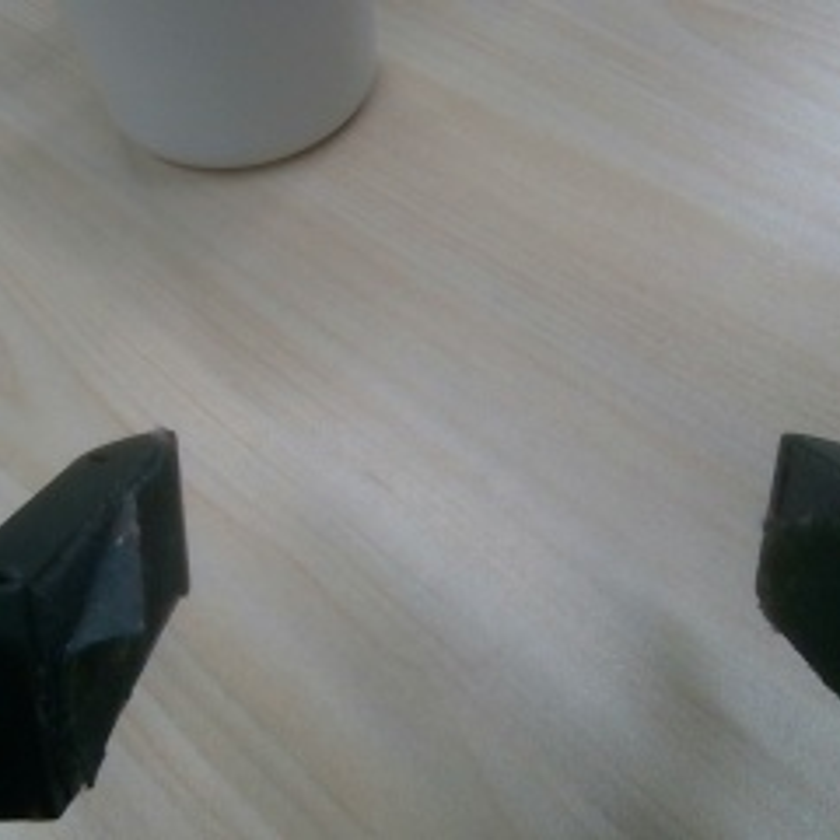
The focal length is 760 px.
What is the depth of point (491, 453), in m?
0.144
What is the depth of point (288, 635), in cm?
13.0
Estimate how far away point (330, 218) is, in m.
0.177
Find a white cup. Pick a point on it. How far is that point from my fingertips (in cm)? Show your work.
Where the fingertips would meet: at (461, 463), depth: about 11.2 cm
White cup: at (236, 78), depth: about 16.4 cm
Ahead = object depth - fingertip depth = 16.4 - 11.2 = 5.2 cm
Right of the fingertips: about -4.4 cm
Down from the fingertips: about -8.0 cm
Distance = sqrt(ahead^2 + right^2 + down^2) = sqrt(5.2^2 + (-4.4)^2 + (-8.0)^2) = 10.5 cm
